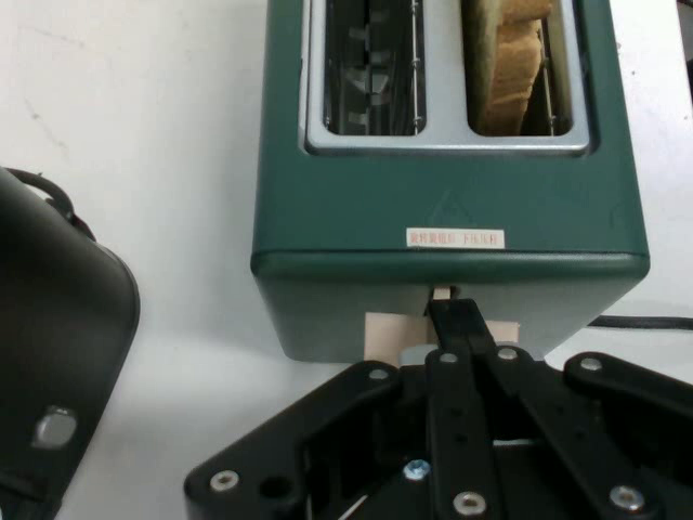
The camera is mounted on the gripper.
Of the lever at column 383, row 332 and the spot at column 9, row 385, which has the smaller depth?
the lever at column 383, row 332

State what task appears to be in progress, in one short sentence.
The gripper seems to be operating the toaster's lever to toast bread.

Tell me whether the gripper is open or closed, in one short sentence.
The gripper looks closed, with its fingertips together.

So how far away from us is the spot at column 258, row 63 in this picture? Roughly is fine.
0.42 m

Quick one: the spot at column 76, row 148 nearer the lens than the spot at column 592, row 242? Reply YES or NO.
NO

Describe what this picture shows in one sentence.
A black gripper reaches the front of a green two-slot toaster with a slice of bread in its right slot, on a white surface with a dark object at the left.

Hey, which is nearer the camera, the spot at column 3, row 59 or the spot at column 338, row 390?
the spot at column 338, row 390

